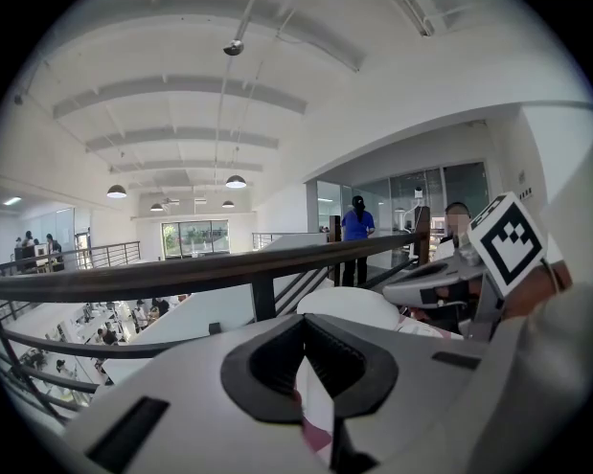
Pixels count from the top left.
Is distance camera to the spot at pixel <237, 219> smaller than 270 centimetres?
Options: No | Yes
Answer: No
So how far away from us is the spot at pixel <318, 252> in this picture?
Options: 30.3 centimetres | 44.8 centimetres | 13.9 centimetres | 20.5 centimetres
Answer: 44.8 centimetres
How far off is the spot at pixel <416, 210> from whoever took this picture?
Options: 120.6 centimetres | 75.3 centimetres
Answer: 120.6 centimetres
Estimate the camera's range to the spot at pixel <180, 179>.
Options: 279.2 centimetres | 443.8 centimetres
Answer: 443.8 centimetres
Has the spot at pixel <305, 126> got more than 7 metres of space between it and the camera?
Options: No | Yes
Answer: No
